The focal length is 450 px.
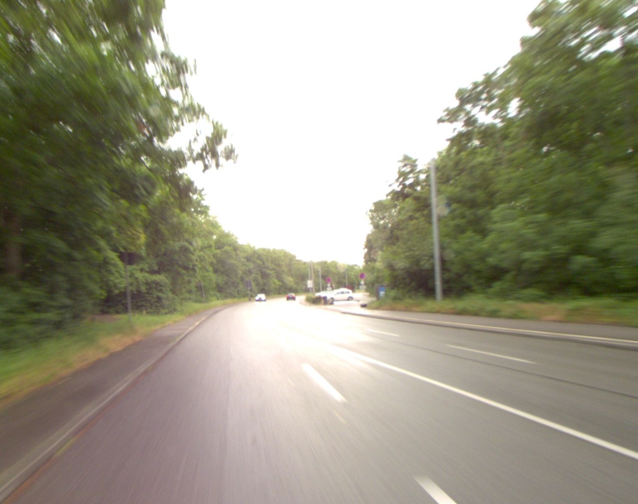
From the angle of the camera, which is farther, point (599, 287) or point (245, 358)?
point (599, 287)

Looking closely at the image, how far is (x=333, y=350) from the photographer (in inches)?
489

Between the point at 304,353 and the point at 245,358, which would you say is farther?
the point at 304,353

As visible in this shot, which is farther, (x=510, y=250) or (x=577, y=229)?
(x=510, y=250)

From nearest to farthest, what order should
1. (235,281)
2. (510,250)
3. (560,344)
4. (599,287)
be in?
(560,344) < (599,287) < (510,250) < (235,281)

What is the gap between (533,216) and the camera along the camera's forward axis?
25745mm

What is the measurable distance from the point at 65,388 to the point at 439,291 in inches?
949

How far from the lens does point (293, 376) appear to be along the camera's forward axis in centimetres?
861

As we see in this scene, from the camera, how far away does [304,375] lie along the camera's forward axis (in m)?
8.71

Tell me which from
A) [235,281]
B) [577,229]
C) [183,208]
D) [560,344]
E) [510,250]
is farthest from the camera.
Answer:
[235,281]

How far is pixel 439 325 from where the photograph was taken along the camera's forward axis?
65.2ft

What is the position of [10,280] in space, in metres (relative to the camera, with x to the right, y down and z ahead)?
(-9.03, 0.76, 11.57)

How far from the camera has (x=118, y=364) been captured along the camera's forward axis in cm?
931

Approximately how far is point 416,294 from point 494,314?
1376 centimetres

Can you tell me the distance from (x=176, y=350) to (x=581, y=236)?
1728 centimetres

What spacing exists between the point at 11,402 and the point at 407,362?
789 cm

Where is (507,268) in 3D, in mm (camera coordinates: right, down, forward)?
(8190, 871, 22513)

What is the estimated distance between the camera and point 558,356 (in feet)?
37.5

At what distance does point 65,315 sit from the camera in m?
11.5

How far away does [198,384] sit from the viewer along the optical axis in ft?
25.3

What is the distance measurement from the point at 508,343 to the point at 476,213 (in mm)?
15737

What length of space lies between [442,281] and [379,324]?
13802 millimetres

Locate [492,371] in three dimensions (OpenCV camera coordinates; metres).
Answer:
(3.26, 2.38, 9.45)
